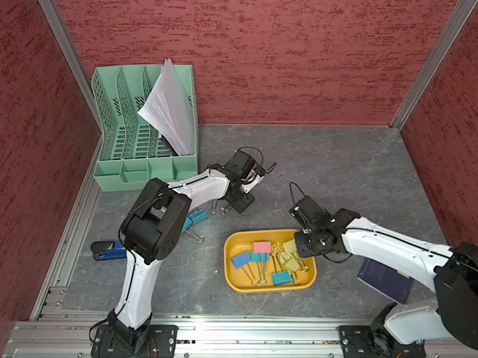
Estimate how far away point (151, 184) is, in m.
0.577
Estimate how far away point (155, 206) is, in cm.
59.7
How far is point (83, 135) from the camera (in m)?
1.128
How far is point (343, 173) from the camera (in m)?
1.090
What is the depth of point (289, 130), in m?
1.228
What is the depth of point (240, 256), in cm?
87.6
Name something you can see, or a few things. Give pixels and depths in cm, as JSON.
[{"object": "white paper stack", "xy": [169, 103], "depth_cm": 95.0}]
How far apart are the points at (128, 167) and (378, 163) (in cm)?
89.0
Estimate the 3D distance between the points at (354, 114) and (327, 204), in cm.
42.6
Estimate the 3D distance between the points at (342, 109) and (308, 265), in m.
0.642
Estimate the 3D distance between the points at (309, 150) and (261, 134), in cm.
19.6
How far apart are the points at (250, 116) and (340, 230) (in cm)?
72.5
